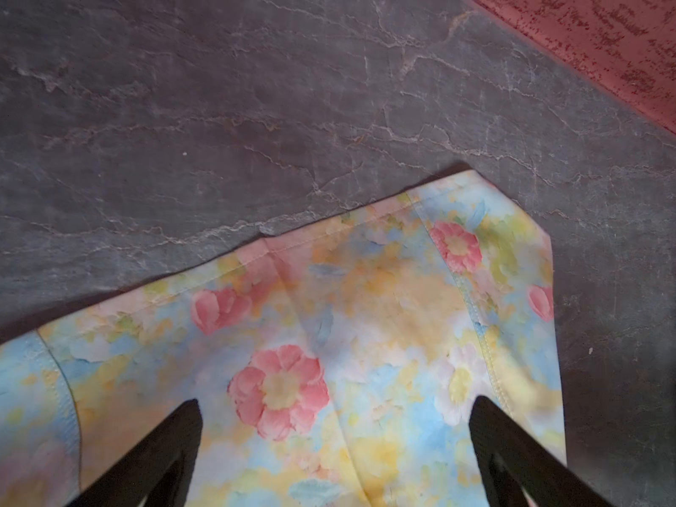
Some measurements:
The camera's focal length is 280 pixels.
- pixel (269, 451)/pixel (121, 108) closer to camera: Pixel (269, 451).
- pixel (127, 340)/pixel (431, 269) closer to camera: Pixel (127, 340).
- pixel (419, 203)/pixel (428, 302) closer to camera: Pixel (428, 302).
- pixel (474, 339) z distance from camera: 0.208 m.
